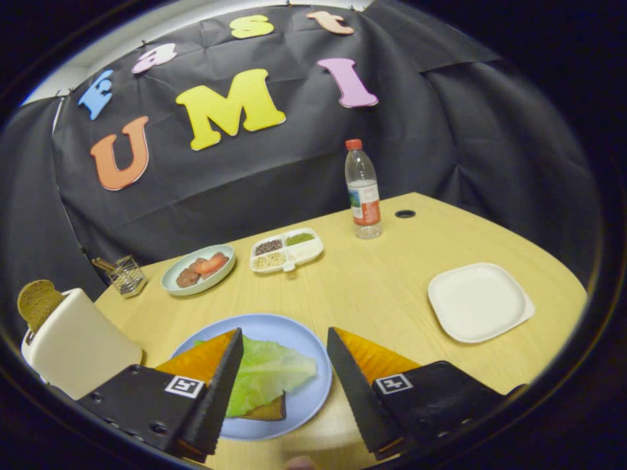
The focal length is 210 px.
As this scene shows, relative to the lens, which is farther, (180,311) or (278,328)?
(180,311)

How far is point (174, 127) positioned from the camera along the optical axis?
21.38 inches

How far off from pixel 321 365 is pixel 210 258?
1.419 feet

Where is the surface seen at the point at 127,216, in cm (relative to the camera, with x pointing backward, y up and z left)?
(-58.2, 9.2, 73.1)

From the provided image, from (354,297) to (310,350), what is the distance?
0.395 feet

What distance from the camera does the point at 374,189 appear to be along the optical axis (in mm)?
405

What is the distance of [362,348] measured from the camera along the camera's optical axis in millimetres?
105

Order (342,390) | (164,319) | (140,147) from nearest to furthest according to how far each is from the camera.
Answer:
(342,390) → (164,319) → (140,147)

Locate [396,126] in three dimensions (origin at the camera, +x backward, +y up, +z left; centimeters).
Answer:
(-72.9, 52.4, -36.9)

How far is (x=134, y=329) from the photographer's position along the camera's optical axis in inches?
10.26

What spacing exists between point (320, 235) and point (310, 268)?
0.496 feet

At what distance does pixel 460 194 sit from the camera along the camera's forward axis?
850 mm

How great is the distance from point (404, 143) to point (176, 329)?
40.35 inches

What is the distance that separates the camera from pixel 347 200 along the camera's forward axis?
811 mm

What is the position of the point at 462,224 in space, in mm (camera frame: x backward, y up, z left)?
(-404, 29, -357)

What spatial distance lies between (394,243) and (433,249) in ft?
0.277

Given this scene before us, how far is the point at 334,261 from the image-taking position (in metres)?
0.396

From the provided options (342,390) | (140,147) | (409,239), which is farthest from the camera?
(140,147)

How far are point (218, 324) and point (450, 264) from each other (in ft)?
1.242

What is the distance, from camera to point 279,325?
230 millimetres

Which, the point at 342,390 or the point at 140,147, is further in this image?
the point at 140,147

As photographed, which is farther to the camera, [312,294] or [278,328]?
[312,294]

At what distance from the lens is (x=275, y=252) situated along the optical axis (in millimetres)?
456
